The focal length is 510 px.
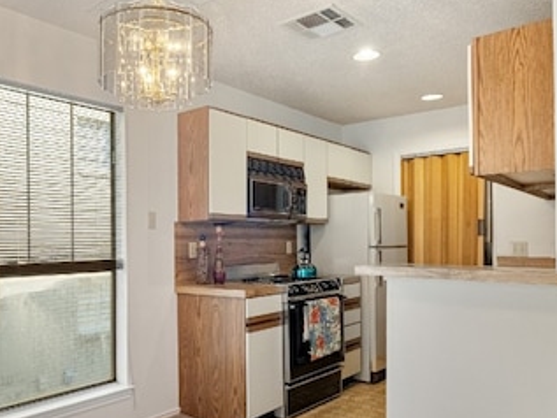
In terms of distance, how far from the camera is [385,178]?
548 cm

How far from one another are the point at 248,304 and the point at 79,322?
110 centimetres

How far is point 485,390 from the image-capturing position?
239 centimetres

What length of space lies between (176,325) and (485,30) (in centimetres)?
276

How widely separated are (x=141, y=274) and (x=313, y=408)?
168cm

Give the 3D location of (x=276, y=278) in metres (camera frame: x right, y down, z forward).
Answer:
(-0.03, 0.60, 4.35)

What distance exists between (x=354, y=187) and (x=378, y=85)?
1289 mm

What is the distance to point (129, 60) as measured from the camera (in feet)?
6.93

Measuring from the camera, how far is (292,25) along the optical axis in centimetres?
312

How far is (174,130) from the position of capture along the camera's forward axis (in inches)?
148

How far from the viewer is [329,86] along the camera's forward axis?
437cm

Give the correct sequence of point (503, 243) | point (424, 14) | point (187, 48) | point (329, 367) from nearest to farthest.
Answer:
point (187, 48), point (424, 14), point (329, 367), point (503, 243)

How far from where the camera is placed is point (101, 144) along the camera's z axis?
332cm

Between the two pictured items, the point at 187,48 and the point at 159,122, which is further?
the point at 159,122

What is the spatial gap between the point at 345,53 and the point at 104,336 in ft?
8.16

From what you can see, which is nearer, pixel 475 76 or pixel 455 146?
pixel 475 76

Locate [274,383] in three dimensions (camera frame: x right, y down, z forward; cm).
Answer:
(-3, 123, 354)

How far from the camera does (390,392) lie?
2.67 meters

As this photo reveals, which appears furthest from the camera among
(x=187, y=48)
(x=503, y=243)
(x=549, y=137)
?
(x=503, y=243)

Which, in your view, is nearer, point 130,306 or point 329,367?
point 130,306

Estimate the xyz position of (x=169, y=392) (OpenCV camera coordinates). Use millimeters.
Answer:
(-793, 1331, 3558)

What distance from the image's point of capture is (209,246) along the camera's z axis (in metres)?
4.05

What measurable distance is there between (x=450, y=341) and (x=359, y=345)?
2.24 meters
